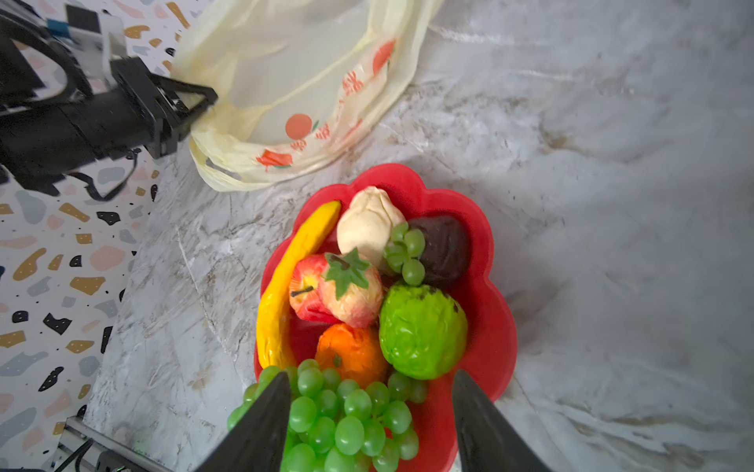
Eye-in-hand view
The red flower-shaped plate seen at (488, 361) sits 4.7 inches from the gripper's fingertips.
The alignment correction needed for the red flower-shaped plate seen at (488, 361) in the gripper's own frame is 3.1 inches right and 2.6 inches down.
